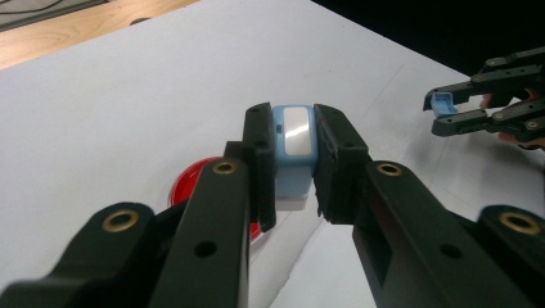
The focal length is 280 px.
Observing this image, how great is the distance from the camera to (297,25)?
43.5 centimetres

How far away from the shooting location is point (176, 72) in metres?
0.313

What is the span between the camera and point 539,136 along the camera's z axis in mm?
226

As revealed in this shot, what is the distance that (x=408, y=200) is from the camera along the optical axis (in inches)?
2.58

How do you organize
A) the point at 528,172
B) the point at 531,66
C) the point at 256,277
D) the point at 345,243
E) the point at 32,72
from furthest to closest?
the point at 528,172, the point at 32,72, the point at 531,66, the point at 345,243, the point at 256,277

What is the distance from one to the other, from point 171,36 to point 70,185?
0.763 ft

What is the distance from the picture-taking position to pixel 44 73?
0.901ft

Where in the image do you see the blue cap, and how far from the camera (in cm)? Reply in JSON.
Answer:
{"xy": [441, 102], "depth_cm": 25.8}

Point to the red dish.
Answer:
(190, 185)

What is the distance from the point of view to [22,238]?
178 millimetres

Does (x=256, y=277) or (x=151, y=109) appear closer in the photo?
(x=256, y=277)

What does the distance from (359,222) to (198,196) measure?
1.94 inches

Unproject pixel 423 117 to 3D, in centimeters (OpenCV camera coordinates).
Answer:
(18.7, -4.4, 34.0)

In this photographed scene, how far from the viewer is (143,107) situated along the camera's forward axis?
270 mm

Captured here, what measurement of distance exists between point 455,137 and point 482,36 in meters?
0.391

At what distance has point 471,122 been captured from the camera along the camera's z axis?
0.238m

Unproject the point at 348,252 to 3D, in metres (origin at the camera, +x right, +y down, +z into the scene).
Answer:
(0.060, 0.076, 0.213)

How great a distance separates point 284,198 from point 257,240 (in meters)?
0.101

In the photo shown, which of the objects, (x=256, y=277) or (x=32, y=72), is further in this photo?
(x=32, y=72)
